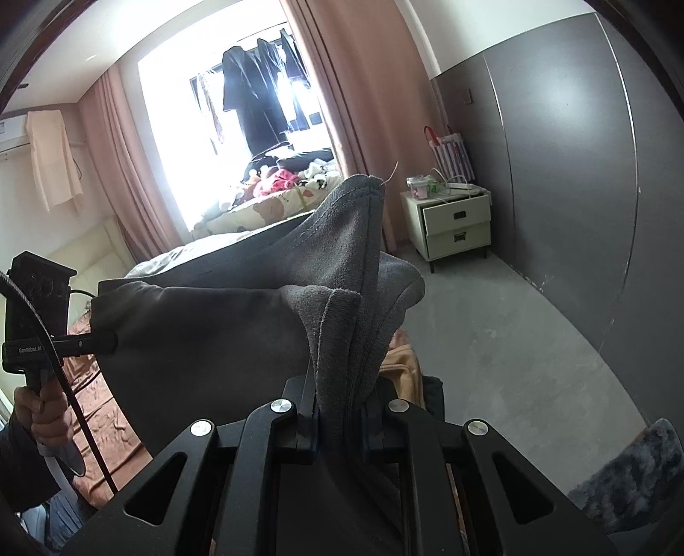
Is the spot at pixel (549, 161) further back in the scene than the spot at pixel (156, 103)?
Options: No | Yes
No
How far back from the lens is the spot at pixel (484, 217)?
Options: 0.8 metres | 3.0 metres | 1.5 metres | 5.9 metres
1.5 metres
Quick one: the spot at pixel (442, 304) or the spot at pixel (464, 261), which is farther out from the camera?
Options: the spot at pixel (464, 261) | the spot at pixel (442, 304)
the spot at pixel (464, 261)
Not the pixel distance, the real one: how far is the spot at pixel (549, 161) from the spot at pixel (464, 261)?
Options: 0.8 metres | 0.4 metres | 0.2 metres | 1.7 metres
0.8 metres
